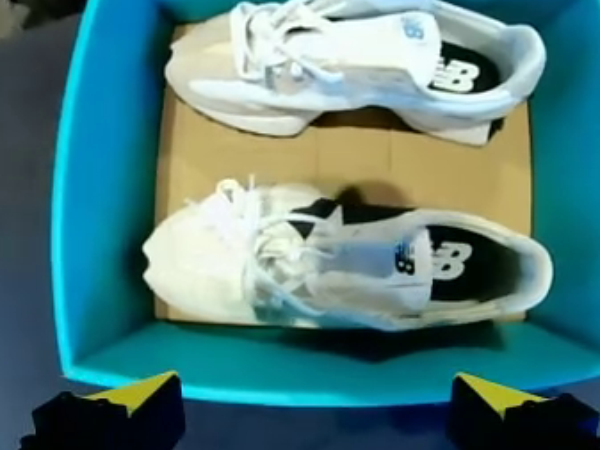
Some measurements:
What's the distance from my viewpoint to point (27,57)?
~13.2in.
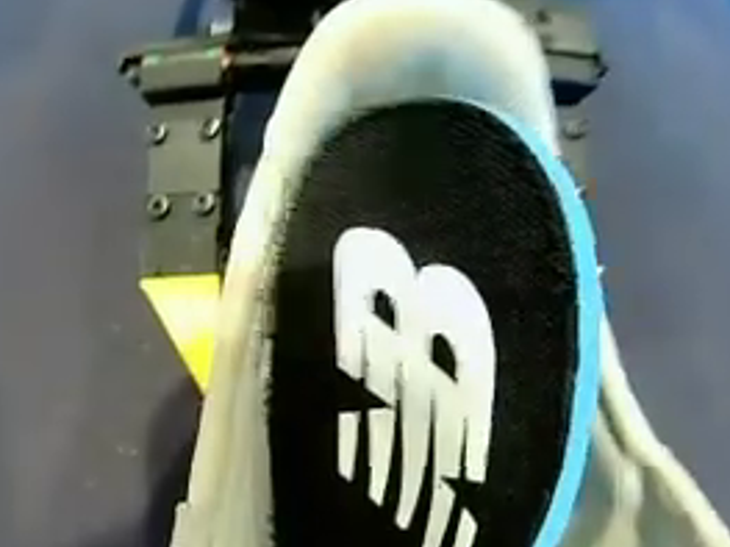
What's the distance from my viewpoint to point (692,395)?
~8.1in.
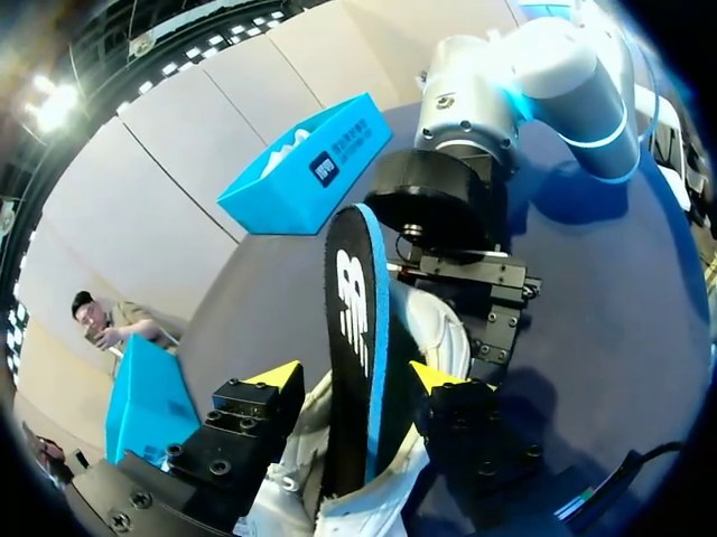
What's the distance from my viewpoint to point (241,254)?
~22.0in.
